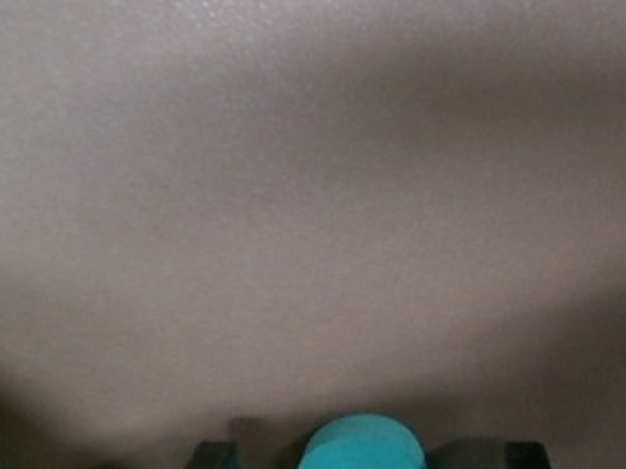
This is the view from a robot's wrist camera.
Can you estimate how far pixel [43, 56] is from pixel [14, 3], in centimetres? Approximately 1.0 centimetres
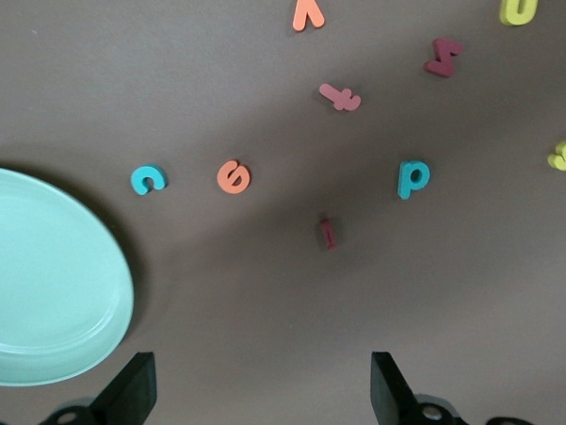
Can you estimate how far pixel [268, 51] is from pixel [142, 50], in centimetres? Approximately 9.0 centimetres
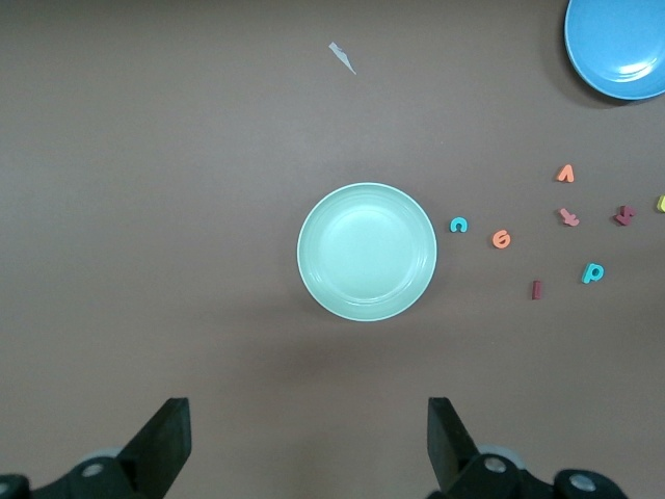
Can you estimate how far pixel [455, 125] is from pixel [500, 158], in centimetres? Approximately 8.1 centimetres
